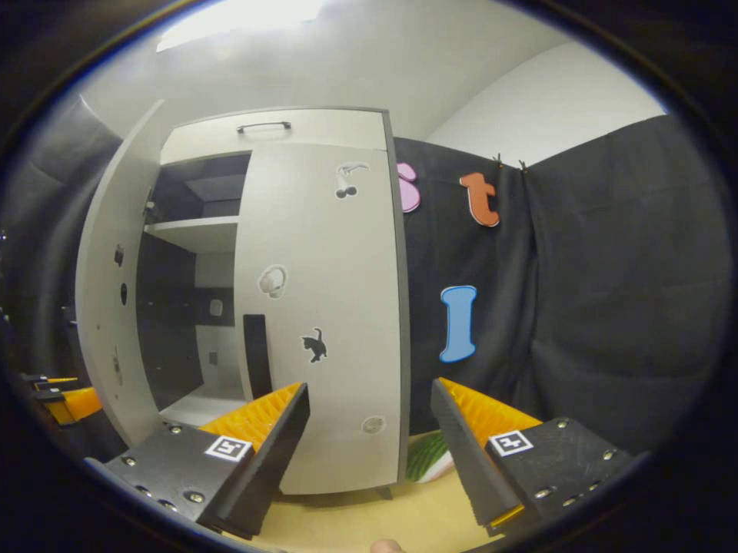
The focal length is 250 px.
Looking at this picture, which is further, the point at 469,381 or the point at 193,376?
the point at 469,381

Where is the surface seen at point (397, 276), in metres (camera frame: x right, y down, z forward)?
(0.048, 0.001, 0.408)

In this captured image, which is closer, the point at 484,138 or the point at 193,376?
the point at 193,376

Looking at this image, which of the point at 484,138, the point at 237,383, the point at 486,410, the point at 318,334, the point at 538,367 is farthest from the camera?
the point at 484,138

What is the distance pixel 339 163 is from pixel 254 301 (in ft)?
1.020

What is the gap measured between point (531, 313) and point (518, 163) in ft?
2.724

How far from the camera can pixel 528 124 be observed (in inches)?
32.85

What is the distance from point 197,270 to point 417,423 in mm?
957

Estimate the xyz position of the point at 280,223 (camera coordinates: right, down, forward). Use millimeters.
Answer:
(-144, -99, 374)

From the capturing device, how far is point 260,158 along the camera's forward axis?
0.378 meters

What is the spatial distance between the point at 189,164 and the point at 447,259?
0.808m

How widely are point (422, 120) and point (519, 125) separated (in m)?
0.797

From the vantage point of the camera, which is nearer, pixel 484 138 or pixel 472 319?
pixel 472 319

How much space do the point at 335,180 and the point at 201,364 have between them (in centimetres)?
62.6

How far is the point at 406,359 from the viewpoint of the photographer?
392mm

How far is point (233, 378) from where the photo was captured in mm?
561

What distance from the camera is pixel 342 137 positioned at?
42.1 cm

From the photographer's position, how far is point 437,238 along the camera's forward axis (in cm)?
81.5

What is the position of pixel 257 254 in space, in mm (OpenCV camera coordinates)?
(-175, -40, 361)

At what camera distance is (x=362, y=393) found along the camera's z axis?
36.8cm

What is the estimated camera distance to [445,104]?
125.3 centimetres

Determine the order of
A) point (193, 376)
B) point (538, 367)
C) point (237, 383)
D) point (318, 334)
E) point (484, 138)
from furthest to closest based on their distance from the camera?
1. point (484, 138)
2. point (538, 367)
3. point (237, 383)
4. point (193, 376)
5. point (318, 334)

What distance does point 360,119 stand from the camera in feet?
1.456
